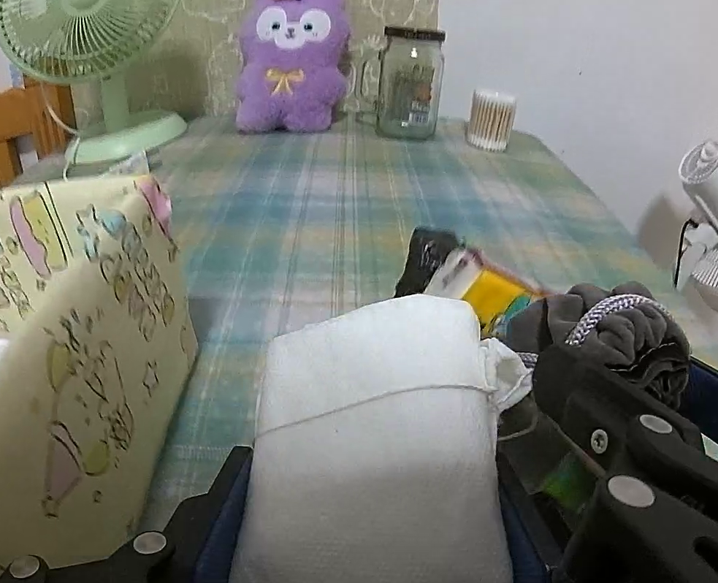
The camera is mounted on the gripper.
<question>What depth would a depth sensor at the camera report for the surface at (165, 451)? [centimeters] Return JSON.</question>
<answer>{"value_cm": 17.3}</answer>
<question>I want to know how far the surface at (584, 96) is from the camera. [centimeters] Return JSON.</question>
<answer>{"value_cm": 59.4}</answer>
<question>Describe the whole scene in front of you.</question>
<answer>You are looking along a table with a plaid cloth, with a white wrapped bundle between your gripper's jaws. A pale yellow printed container is on the left, and a dark grey pouch with a cord is on the right. At the back are a green fan, a purple plush toy, a glass jar and a tub of cotton swabs.</answer>
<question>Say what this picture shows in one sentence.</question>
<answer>It shows a plaid-covered table with household items on it, seen from behind your gripper as a white bundle sits between its jaws.</answer>
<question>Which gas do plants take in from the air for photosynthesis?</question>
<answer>Plants take in carbon dioxide for photosynthesis.</answer>
<question>Which one's nearer, the green fan at (89, 21) or the purple plush toy at (291, 57)? Return JSON.</question>
<answer>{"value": "green fan"}</answer>
<question>Depth to the surface at (124, 425), please. [centimeters] Return JSON.</question>
<answer>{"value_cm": 13.2}</answer>
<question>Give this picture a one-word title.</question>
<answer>Tabletop</answer>
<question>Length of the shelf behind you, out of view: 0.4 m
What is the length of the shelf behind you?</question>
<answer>The shelf behind you is 0.4 m long.</answer>
